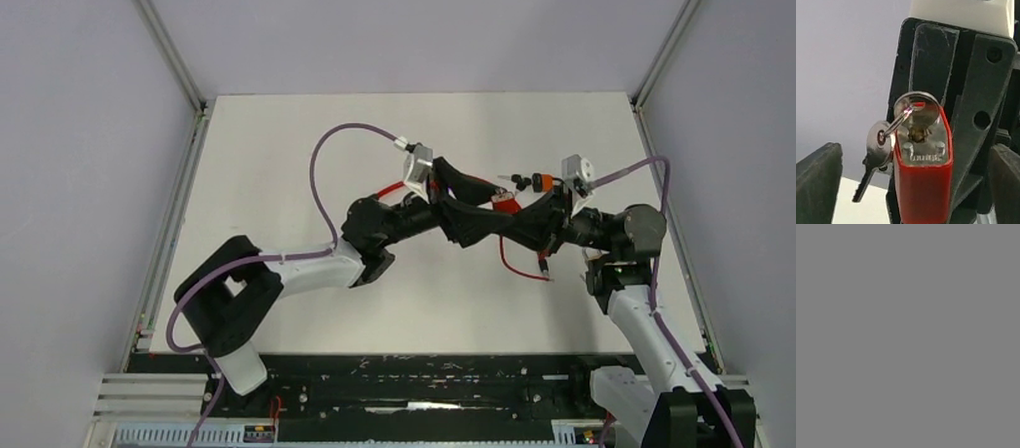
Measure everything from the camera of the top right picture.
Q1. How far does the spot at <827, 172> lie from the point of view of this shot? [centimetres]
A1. Depth: 13.4 cm.

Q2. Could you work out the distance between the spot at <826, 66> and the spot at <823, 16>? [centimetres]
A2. 8.4 cm

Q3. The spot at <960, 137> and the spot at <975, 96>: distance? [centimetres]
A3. My estimate is 2.1 cm.

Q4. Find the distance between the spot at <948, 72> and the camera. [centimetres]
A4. The depth is 18.1 cm.

